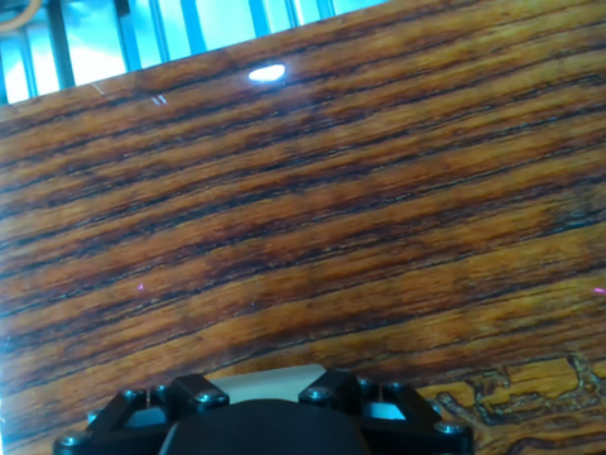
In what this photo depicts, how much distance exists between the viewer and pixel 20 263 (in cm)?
32.0

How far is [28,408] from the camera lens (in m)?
0.313

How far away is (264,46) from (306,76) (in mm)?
31

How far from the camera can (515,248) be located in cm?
33.6

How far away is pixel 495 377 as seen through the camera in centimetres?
32.9

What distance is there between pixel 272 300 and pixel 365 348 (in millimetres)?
59

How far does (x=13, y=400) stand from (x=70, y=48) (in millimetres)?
205

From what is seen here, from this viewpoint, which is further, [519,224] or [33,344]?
[519,224]

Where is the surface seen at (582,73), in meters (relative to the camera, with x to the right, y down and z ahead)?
(0.166, -0.091, 0.348)

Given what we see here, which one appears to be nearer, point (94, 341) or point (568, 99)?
point (94, 341)

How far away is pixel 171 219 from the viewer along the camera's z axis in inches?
12.87

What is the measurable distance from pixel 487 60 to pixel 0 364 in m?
0.332

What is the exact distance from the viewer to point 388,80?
34.2 cm

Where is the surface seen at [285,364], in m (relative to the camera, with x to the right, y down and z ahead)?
(-0.010, 0.077, 0.322)

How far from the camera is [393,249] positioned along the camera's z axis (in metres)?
0.332

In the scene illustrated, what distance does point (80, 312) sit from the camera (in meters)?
0.319

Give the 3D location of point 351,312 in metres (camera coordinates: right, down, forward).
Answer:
(0.028, 0.049, 0.328)

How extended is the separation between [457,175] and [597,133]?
86 millimetres

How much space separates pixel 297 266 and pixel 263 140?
76 mm

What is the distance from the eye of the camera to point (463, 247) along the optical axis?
0.335 m
